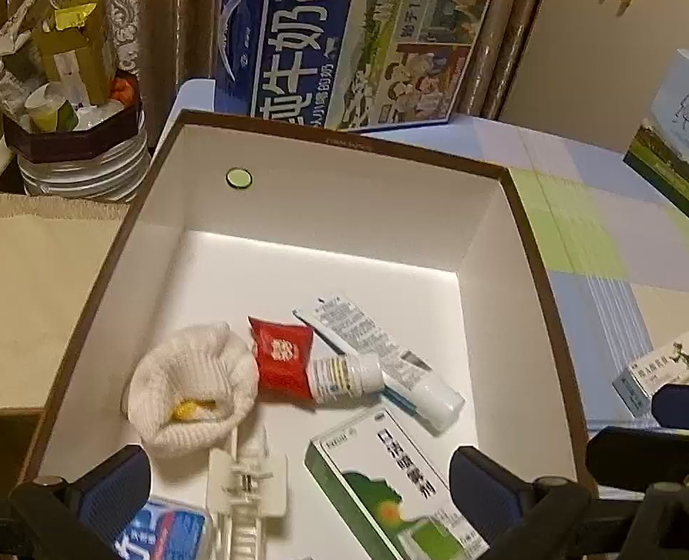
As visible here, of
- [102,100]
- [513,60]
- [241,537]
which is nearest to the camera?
[241,537]

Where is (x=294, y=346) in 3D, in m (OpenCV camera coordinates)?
(-0.033, 0.044, 0.345)

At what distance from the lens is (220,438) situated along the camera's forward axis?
278mm

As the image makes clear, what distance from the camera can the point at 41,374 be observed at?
59.5 centimetres

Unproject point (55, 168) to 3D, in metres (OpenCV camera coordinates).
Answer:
(-0.564, -0.230, 0.920)

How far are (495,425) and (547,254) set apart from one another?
24.4 centimetres

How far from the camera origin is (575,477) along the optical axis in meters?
0.220

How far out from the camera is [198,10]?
1325 mm

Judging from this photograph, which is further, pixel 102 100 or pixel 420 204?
pixel 102 100

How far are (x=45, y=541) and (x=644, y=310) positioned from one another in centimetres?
55.2

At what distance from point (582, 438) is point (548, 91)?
1.258 m

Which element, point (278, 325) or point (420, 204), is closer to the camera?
point (278, 325)

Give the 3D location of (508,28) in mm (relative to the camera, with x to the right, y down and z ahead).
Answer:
(474, -715, 1336)

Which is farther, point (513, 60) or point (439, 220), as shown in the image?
point (513, 60)

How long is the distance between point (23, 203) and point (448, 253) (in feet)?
2.460

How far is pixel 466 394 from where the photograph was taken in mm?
371

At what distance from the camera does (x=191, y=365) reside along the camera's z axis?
0.270 metres

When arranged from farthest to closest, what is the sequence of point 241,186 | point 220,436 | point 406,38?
point 406,38 → point 241,186 → point 220,436

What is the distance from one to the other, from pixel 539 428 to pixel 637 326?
0.270m

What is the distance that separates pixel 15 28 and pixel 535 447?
1055 millimetres

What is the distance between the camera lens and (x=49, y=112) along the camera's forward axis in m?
0.843

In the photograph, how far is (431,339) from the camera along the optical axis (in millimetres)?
401

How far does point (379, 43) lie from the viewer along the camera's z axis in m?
0.499
